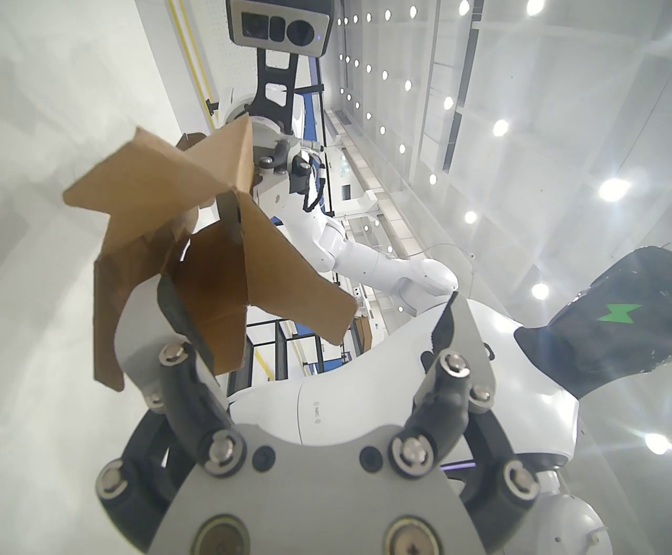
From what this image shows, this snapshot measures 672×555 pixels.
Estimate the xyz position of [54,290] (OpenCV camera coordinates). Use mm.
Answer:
(-240, 8, 210)

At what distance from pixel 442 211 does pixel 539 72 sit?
246.3cm

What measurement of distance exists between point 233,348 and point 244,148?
0.364ft

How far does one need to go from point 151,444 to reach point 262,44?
227 mm

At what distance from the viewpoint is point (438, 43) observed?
4035 mm

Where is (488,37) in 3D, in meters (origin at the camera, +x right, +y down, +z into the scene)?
(2.393, -3.492, 3.260)

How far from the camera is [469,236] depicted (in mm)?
4540

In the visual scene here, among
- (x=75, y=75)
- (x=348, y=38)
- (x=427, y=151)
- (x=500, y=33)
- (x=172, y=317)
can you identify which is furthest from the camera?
(x=348, y=38)

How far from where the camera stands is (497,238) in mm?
3963

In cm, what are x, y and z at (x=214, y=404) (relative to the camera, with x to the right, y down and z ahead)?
(-3.0, 3.4, 6.9)

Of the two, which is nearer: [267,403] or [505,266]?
[267,403]

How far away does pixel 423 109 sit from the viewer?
4.70 metres

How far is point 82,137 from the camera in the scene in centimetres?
25.7

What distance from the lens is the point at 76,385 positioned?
0.713 ft

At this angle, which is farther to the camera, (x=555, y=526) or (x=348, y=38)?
(x=348, y=38)

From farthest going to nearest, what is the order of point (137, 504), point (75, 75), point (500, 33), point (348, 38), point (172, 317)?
point (348, 38), point (500, 33), point (75, 75), point (172, 317), point (137, 504)

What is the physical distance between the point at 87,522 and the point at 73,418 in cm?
9.3

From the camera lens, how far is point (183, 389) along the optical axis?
0.220 ft

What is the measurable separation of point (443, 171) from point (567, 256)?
2.60 metres

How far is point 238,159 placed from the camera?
0.356ft

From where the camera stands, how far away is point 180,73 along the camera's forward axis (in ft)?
6.57

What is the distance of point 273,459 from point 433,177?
5.80 meters

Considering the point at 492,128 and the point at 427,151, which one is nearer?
the point at 492,128
